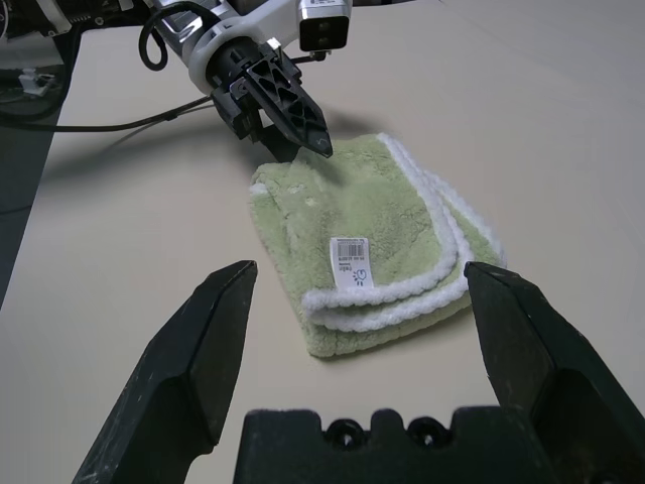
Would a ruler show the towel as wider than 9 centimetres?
yes

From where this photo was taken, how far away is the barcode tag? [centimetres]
23.3 centimetres

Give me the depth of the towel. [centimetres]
27.8 centimetres

